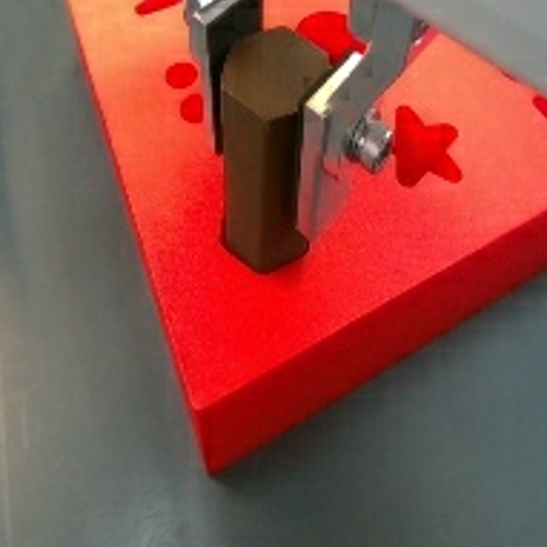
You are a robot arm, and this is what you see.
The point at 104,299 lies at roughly 21 cm from the camera.
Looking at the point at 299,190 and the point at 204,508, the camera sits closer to the point at 299,190.
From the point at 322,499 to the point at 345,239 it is 7 cm.
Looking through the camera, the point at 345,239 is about 16 cm away.
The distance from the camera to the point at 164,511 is 17 cm.
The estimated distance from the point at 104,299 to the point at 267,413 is 9 cm.
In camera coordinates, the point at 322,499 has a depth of 17 cm.
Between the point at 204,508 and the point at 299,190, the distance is 10 cm.
